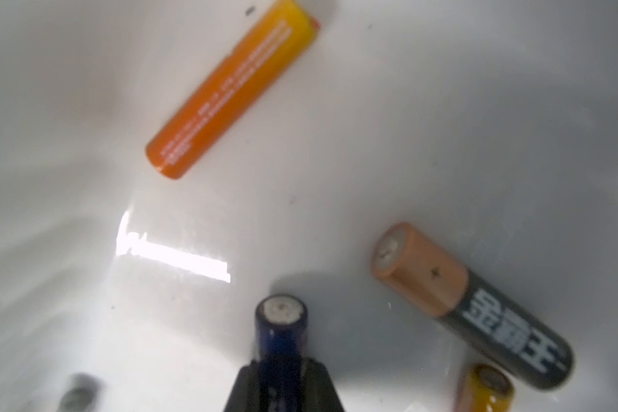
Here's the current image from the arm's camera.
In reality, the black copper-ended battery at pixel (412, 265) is 1.3 cm wide.
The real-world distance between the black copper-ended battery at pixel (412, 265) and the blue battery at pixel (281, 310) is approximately 3.4 cm.
